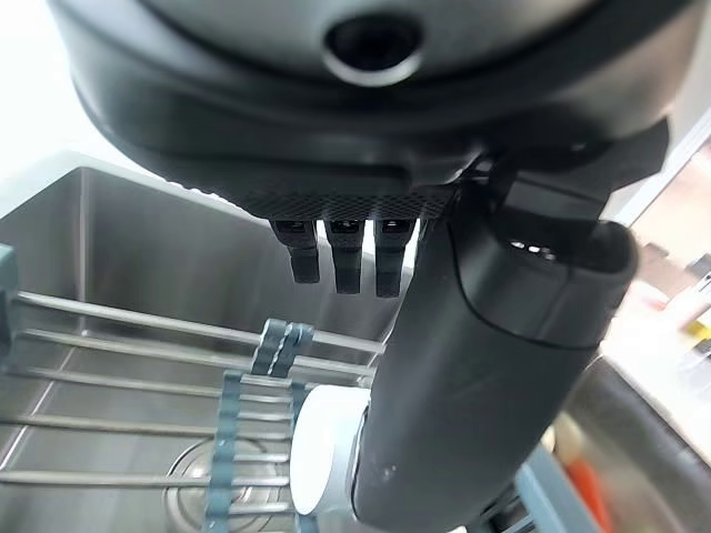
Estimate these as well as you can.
Q: Is the spot at x=233, y=283 at a shallower depth than the spot at x=406, y=169?
1) No
2) Yes
A: 1
Q: How far into the scene is the spot at x=219, y=483, counting from the camera?
1) 20.9 centimeters
2) 45.9 centimeters
A: 1
Q: How far is the spot at x=407, y=456 from where the picture was taken?
1) 14.9 centimeters
2) 2.0 centimeters
3) 3.8 centimeters
4) 7.6 centimeters
A: 4
Q: Find the depth of the spot at x=194, y=227.
1) 33.6 centimeters
2) 49.5 centimeters
A: 1
